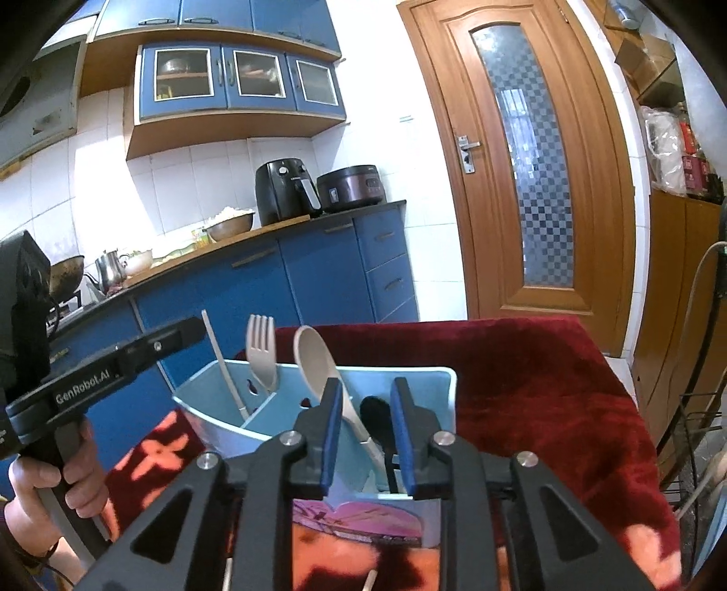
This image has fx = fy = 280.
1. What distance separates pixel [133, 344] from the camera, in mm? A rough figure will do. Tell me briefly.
Depth: 113 mm.
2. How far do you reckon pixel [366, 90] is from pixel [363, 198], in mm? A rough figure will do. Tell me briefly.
Just about 659 mm.
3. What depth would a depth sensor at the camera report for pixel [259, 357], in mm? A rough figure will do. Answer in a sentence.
I'd say 184 mm.
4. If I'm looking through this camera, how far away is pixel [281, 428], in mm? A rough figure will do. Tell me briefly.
187 mm.
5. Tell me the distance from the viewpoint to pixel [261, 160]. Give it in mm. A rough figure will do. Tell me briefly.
Maybe 1218 mm.
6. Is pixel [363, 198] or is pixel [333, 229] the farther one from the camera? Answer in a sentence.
Pixel [363, 198] is the farther one.
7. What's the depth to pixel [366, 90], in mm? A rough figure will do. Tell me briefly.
Roughly 1124 mm from the viewpoint.
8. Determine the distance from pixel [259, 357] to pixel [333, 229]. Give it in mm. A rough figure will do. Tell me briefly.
About 873 mm apart.
